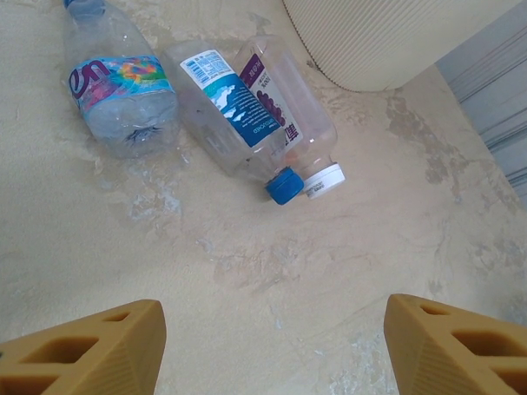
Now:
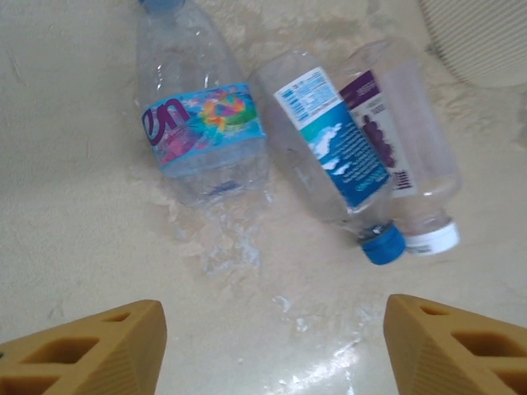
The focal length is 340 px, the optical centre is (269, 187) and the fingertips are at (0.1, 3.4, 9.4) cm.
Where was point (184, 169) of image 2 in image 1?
[106, 110]
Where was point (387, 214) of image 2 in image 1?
[284, 162]
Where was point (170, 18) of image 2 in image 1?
[91, 16]
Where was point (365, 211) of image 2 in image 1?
[263, 152]
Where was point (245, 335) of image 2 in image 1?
[171, 272]
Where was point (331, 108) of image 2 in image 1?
[226, 75]
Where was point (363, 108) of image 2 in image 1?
[256, 85]
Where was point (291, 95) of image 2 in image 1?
[193, 64]
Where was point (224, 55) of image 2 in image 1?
[138, 38]
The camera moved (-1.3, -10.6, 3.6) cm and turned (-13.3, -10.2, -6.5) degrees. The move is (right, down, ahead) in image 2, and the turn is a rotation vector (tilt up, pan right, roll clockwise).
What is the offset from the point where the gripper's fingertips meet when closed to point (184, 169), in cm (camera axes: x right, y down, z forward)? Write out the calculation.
Match in image 1: (106, 110)
Lens distortion: small
Without the rotation = (106, 110) rotated by (13.3, 10.2, 6.5) degrees = (179, 14)
Parallax in y = 14 - 169 = -155 px
Pixels from centre = 14 - 187 = -173 px
Depth = (focal length · move down - pixels from centre · move ahead) / parallax = (340 · (-10.6) - (-173) · 3.6) / (-155) = (-3604 - (-622.8)) / (-155) = -2981.2 / (-155) = 19.2 cm
Right of the camera = (x - centre x) · depth / focal length = (184 - 269) · 19.2 / 340 = -4.8 cm
Down from the camera = (y - centre y) · depth / focal length = (169 - 187) · 19.2 / 340 = -1.0 cm
From the fingertips = (right, down, depth) - fingertips = (-4.8, -1.0, 19.2) - (0.1, 3.4, 9.4) = (-4.9, -4.4, 9.8) cm
Is that point where the fingertips would close? no
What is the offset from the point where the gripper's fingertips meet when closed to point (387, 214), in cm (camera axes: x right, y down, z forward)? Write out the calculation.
Match in image 1: (284, 162)
Lens distortion: small
Without the rotation = (284, 162) rotated by (13.3, 10.2, 6.5) degrees = (356, 84)
Parallax in y = 84 - 214 = -130 px
Pixels from centre = 84 - 187 = -103 px
Depth = (focal length · move down - pixels from centre · move ahead) / parallax = (340 · (-10.6) - (-103) · 3.6) / (-130) = (-3604 - (-370.8)) / (-130) = -3233.2 / (-130) = 24.9 cm
Right of the camera = (x - centre x) · depth / focal length = (387 - 269) · 24.9 / 340 = 8.6 cm
Down from the camera = (y - centre y) · depth / focal length = (214 - 187) · 24.9 / 340 = 2.0 cm
From the fingertips = (right, down, depth) - fingertips = (8.6, 2.0, 24.9) - (0.1, 3.4, 9.4) = (8.5, -1.4, 15.5) cm
Is that point where the fingertips would close? no
